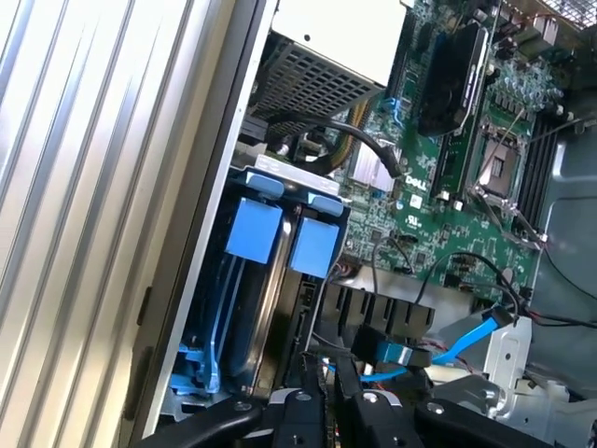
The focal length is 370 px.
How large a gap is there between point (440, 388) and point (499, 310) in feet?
0.232

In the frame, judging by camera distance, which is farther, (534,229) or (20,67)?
(534,229)

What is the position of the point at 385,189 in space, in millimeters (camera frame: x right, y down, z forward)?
(82, -37, 344)

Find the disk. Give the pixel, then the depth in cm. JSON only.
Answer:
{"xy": [270, 303], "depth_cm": 18.0}

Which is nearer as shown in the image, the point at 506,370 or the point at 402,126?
the point at 506,370

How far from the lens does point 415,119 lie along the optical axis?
36.7 centimetres

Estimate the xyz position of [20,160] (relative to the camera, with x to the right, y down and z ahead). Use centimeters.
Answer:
(-20.4, -5.0, 26.7)

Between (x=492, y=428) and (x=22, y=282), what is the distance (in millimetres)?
311

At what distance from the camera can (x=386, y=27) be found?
17.9 cm

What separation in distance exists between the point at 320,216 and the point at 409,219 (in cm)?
20.7

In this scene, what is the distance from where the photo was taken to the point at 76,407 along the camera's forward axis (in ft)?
0.942

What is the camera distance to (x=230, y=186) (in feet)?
0.563

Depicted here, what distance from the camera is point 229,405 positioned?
0.333 ft

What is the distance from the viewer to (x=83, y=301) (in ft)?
0.938

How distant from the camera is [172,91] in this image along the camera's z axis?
0.306 m

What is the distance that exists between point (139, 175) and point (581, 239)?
0.454 meters

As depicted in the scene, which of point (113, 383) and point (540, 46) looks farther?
point (540, 46)

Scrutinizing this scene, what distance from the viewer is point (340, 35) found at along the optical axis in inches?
6.71
